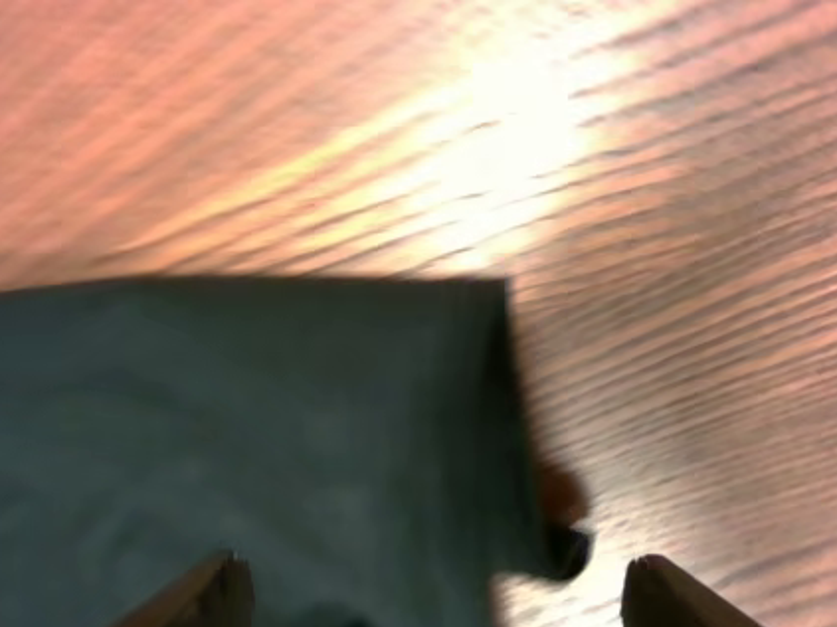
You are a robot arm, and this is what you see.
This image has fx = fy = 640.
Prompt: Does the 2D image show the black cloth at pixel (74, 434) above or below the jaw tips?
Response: Above

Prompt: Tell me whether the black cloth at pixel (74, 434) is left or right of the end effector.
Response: Left

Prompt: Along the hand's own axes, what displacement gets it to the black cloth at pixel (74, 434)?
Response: Left: 13.4 centimeters, down: 5.4 centimeters, forward: 13.0 centimeters

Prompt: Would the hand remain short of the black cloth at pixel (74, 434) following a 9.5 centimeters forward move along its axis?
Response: Yes

